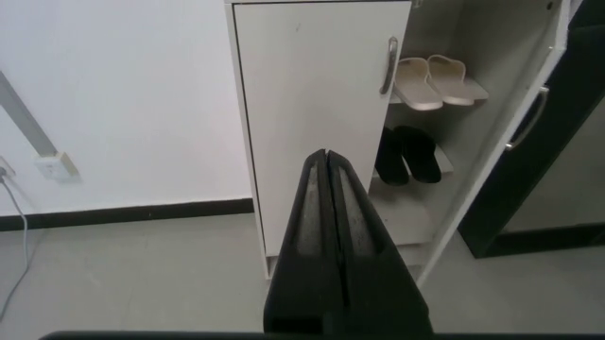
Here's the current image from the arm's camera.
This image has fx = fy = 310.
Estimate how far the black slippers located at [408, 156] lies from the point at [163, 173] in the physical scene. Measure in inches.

About 31.7 inches.

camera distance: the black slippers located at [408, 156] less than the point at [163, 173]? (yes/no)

Yes.

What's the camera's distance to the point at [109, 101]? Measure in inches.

About 34.2 inches.

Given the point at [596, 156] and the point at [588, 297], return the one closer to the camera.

The point at [596, 156].

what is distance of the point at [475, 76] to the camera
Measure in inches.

About 29.8 inches.

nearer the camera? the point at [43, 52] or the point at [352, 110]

The point at [352, 110].

